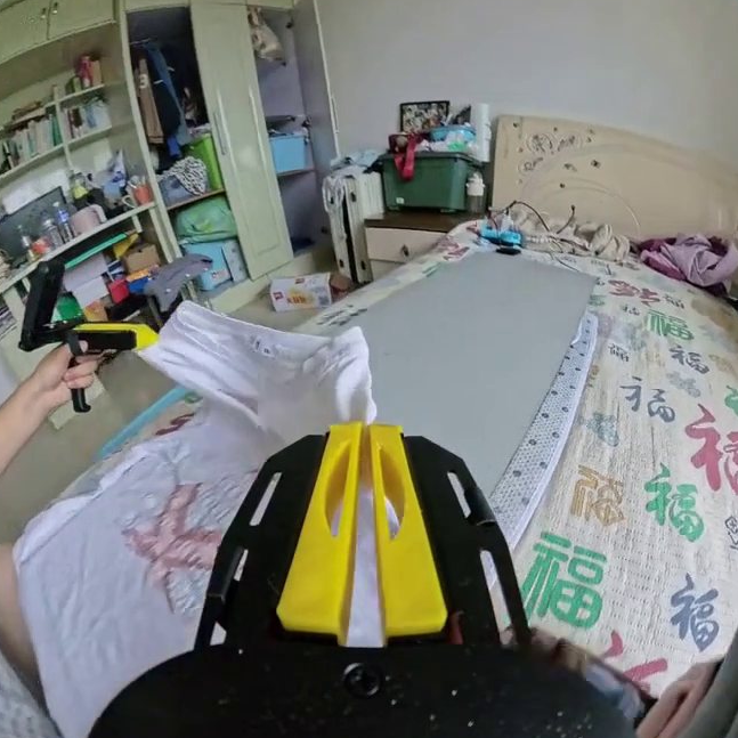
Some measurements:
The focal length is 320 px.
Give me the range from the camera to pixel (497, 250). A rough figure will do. Estimated at 180 cm.
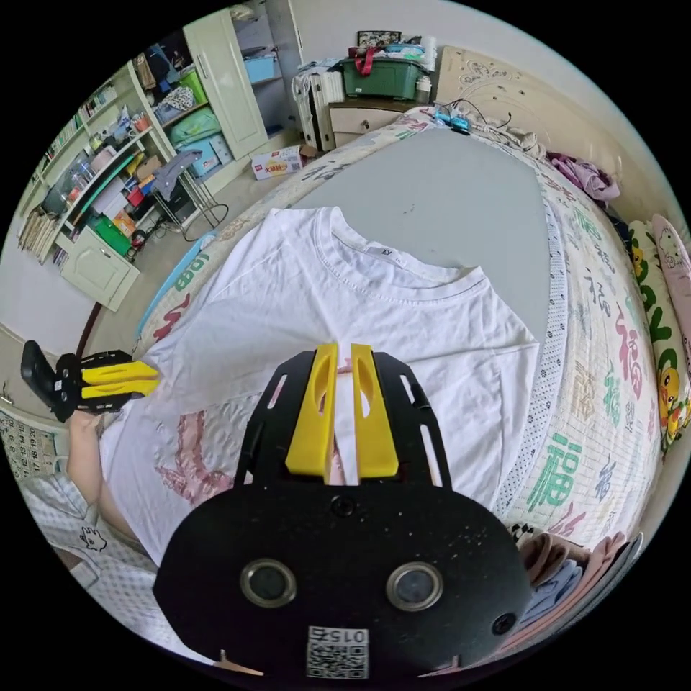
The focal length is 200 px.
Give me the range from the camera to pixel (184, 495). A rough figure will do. Estimated at 26 cm.
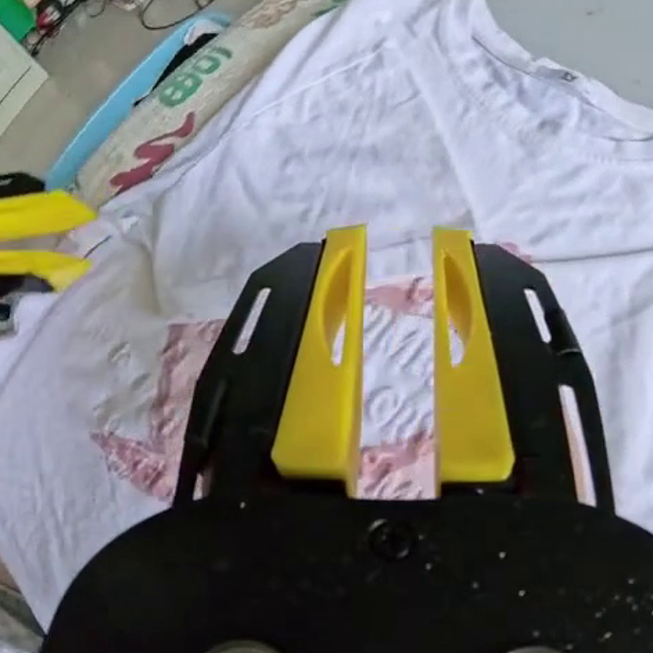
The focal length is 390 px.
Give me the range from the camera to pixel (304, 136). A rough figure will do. Estimated at 39 cm.
